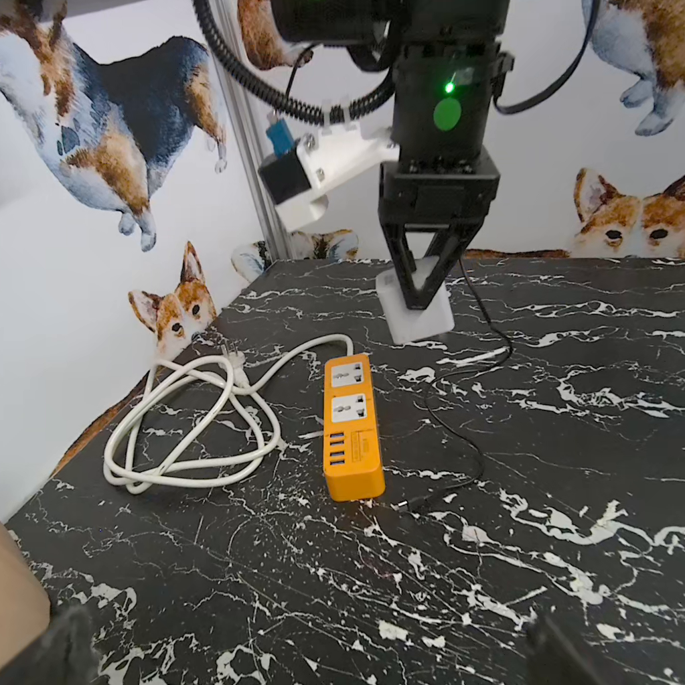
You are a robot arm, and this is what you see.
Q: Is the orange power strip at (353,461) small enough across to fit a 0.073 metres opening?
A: Yes
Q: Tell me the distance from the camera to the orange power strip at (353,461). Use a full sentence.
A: The orange power strip at (353,461) lies at roughly 0.382 metres from the camera.
